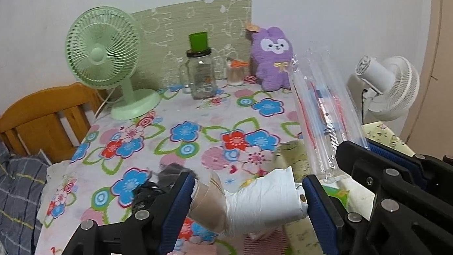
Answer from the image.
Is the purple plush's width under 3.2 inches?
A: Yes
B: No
B
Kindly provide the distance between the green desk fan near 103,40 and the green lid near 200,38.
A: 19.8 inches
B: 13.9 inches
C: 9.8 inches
C
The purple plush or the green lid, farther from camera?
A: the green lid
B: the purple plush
B
